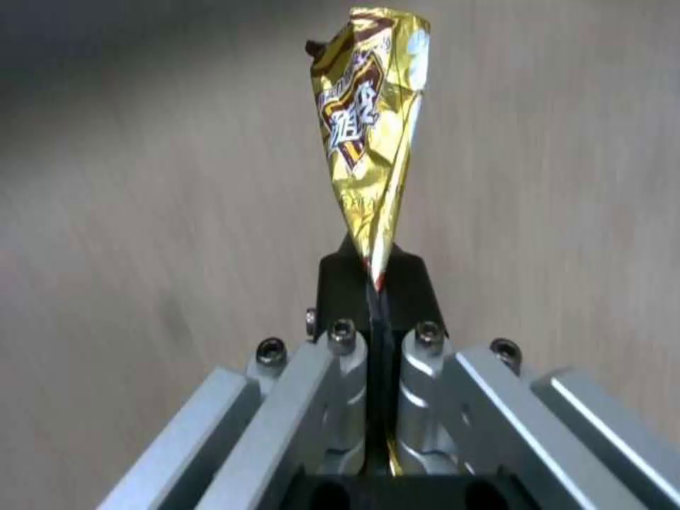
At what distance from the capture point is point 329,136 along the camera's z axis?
122 mm

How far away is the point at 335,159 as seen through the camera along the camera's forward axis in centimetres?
12.0

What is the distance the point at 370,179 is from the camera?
11.6cm

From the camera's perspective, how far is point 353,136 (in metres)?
0.117

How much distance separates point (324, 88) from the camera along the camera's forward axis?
124 millimetres
